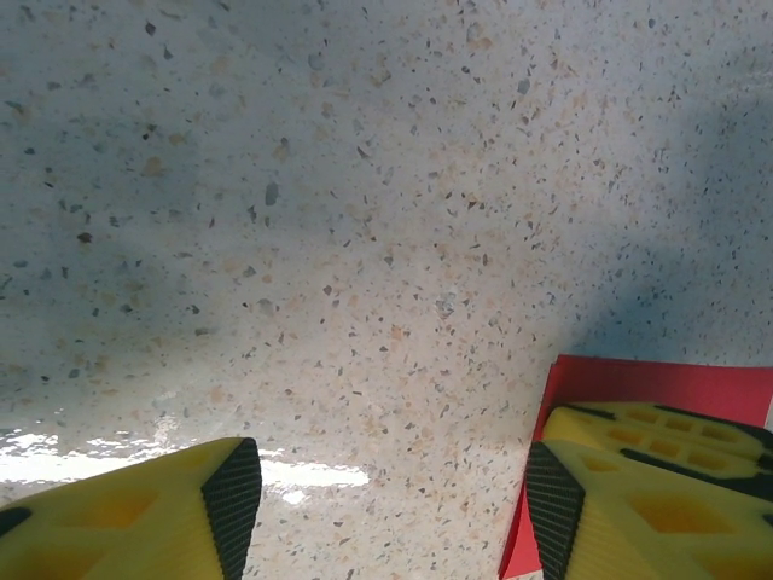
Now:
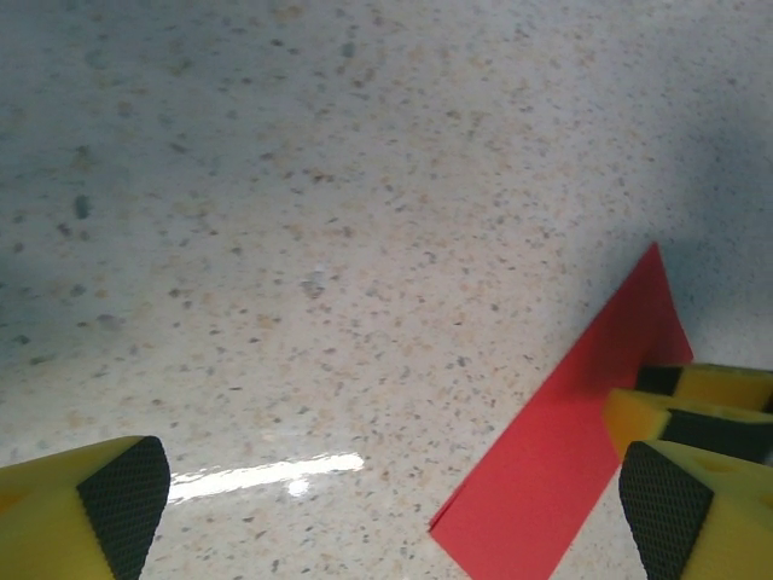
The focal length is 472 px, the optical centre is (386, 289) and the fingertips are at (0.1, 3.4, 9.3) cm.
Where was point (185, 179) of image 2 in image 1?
[361, 183]
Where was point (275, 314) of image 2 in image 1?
[407, 327]
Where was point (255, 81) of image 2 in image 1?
[439, 102]
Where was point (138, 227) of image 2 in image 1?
[312, 221]
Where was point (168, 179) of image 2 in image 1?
[347, 181]
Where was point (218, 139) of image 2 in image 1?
[396, 151]
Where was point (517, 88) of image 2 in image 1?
[660, 148]
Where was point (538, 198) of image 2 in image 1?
[656, 258]
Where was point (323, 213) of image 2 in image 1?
[468, 237]
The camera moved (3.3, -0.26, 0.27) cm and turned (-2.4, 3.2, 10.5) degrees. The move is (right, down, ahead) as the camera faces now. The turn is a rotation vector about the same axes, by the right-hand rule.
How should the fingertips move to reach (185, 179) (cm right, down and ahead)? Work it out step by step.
Same point in image 1: (361, 183)
Lens distortion: small
With the camera's turn undone = (361, 183) rotated by (2.4, -3.2, -10.5) degrees = (313, 170)
Disparity in x = 313 − 185 = 128 px
Pixels from centre = 313 − 386 = -73 px
Depth = (focal length × move right − pixels from centre × move ahead) ÷ disparity = (472 × 3.3 − (-73) × 0.27) ÷ 128 = (1557.6 − (-19.71)) ÷ 128 = 1577.31 ÷ 128 = 12.3 cm
Right of the camera = (x − centre x) × depth ÷ focal length = (185 − 386) × 12.3 ÷ 472 = -5.2 cm
Down from the camera = (y − centre y) × depth ÷ focal length = (179 − 289) × 12.3 ÷ 472 = -2.9 cm
Offset = (right, down, depth) − fingertips = (-5.2, -2.9, 12.3) − (0.1, 3.4, 9.3) = (-5.3, -6.3, 3.0) cm
Between the fingers? no
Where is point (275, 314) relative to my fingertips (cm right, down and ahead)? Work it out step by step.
Same point in image 1: (407, 327)
Lens distortion: small
With the camera's turn undone = (407, 327) rotated by (2.4, -3.2, -10.5) degrees = (385, 305)
Disparity in x = 385 − 275 = 110 px
Pixels from centre = 385 − 386 = -1 px
Depth = (focal length × move right − pixels from centre × move ahead) ÷ disparity = (472 × 3.3 − (-1) × 0.27) ÷ 110 = (1557.6 − (-0.27)) ÷ 110 = 1557.87 ÷ 110 = 14.2 cm
Right of the camera = (x − centre x) × depth ÷ focal length = (275 − 386) × 14.2 ÷ 472 = -3.3 cm
Down from the camera = (y − centre y) × depth ÷ focal length = (314 − 289) × 14.2 ÷ 472 = 0.8 cm
Offset = (right, down, depth) − fingertips = (-3.3, 0.8, 14.2) − (0.1, 3.4, 9.3) = (-3.4, -2.6, 4.9) cm
Between the fingers? no
